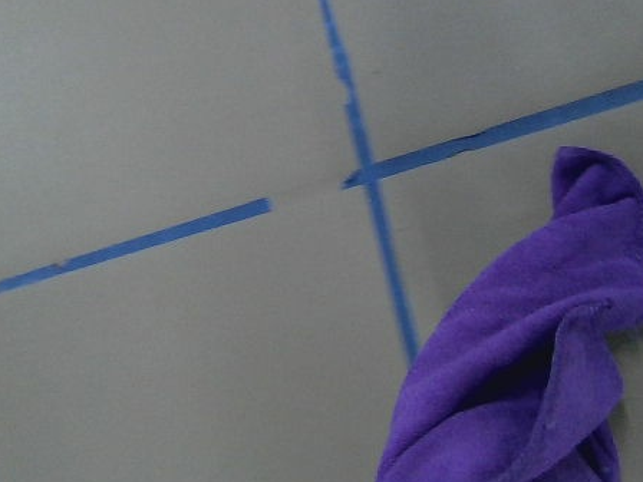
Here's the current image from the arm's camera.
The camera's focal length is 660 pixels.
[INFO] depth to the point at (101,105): 19 inches
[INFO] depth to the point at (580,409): 11 inches
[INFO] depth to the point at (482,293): 13 inches
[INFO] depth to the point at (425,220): 15 inches
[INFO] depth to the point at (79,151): 20 inches
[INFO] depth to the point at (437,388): 11 inches
